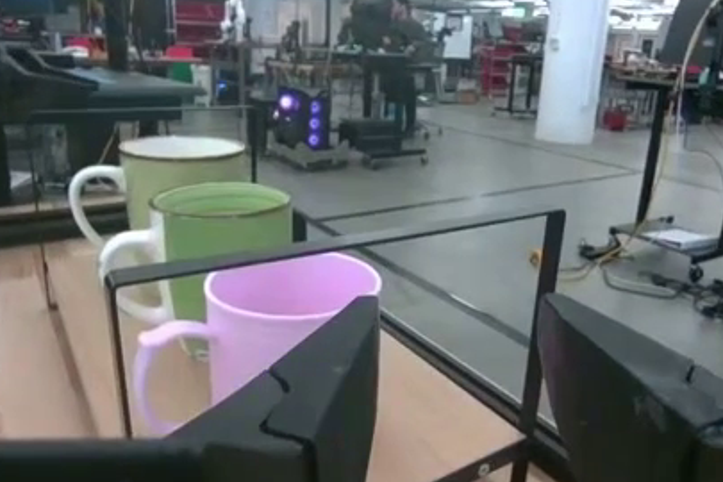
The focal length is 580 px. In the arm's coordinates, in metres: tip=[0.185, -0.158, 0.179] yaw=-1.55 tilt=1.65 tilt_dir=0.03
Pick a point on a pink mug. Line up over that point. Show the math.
Pink mug: at (277, 329)
Spot straight below the gripper: below the image
Error right in the image ≈ -0.057 m
Error up in the image ≈ 0.128 m
Image right, in the arm's axes = (cos(yaw), sin(yaw)) = (cos(-1.55), sin(-1.55)) = (0.021, -1.000)
Image up, in the arm's axes = (-sin(yaw), cos(yaw)) = (1.000, 0.021)
Move = error right * image right + error up * image up = -0.057 * (0.021, -1.000) + 0.128 * (1.000, 0.021) = (0.127, 0.060) m
Goal = tip + move = (0.185, -0.158) + (0.127, 0.060) = (0.312, -0.098) m
Distance to move = sqrt(0.127^2 + 0.060^2) = 0.140 m
Lined up before the move (within 0.02 m)? 0.140 >= 0.02, so no
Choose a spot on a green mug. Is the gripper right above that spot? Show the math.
Green mug: at (215, 234)
Spot straight below the gripper: below the image
Error right in the image ≈ -0.113 m
Error up in the image ≈ 0.221 m
Image right, in the arm's axes = (cos(yaw), sin(yaw)) = (cos(-1.55), sin(-1.55)) = (0.021, -1.000)
Image up, in the arm's axes = (-sin(yaw), cos(yaw)) = (1.000, 0.021)
Move = error right * image right + error up * image up = -0.113 * (0.021, -1.000) + 0.221 * (1.000, 0.021) = (0.219, 0.118) m
Goal = tip + move = (0.185, -0.158) + (0.219, 0.118) = (0.404, -0.040) m
Distance to move = sqrt(0.219^2 + 0.118^2) = 0.249 m
Lined up (within 0.02 m)? 0.249 >= 0.02, so no
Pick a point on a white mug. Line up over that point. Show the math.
White mug: at (170, 177)
Spot straight below the gripper: below the image
Error right in the image ≈ -0.175 m
Error up in the image ≈ 0.314 m
Image right, in the arm's axes = (cos(yaw), sin(yaw)) = (cos(-1.55), sin(-1.55)) = (0.021, -1.000)
Image up, in the arm's axes = (-sin(yaw), cos(yaw)) = (1.000, 0.021)
Move = error right * image right + error up * image up = -0.175 * (0.021, -1.000) + 0.314 * (1.000, 0.021) = (0.310, 0.182) m
Goal = tip + move = (0.185, -0.158) + (0.310, 0.182) = (0.495, 0.024) m
Distance to move = sqrt(0.310^2 + 0.182^2) = 0.359 m
Lined up before the move (within 0.02 m)? 0.359 >= 0.02, so no
